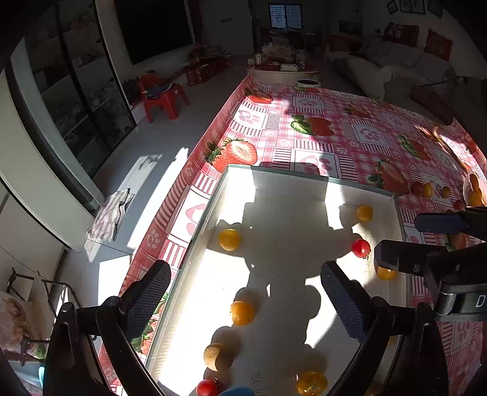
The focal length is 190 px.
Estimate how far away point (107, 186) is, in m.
1.159
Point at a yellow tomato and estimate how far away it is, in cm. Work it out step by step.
Pixel: (229, 238)
Edge pixels: (225, 229), (234, 249)
Span in the image = √((234 - 225)² + (249 - 229)²) = 22 px
Physical span ≈ 2.2 cm
Distance from the camera = focal length × physical span / span in the image = 190 × 2.2 / 22 = 19.0 cm
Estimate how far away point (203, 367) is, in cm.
11.8
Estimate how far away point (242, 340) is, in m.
0.133
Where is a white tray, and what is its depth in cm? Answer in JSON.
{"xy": [295, 221], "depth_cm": 19.9}
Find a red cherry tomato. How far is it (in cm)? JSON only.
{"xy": [361, 248], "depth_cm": 15.9}
